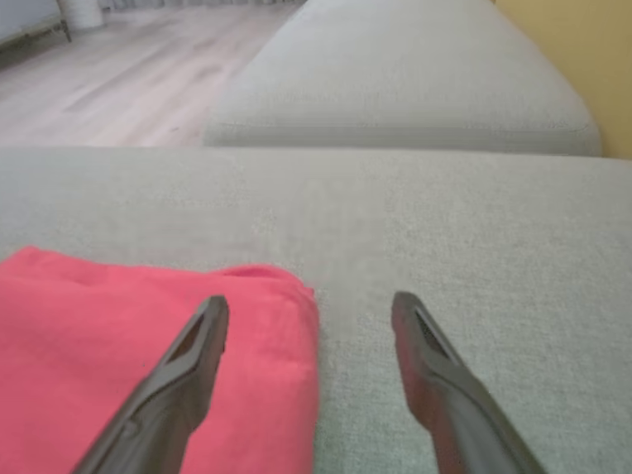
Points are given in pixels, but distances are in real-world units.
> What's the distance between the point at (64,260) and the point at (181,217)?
about 8.5 cm
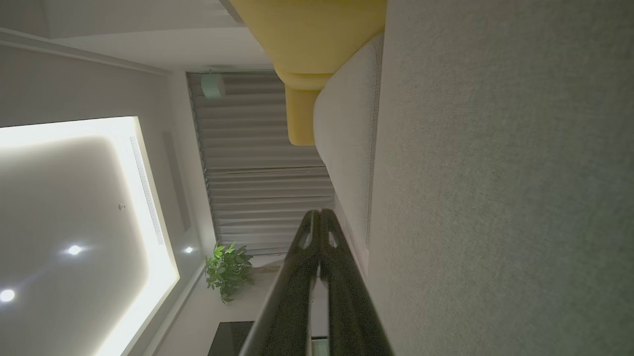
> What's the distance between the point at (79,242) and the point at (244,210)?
about 220.3 cm
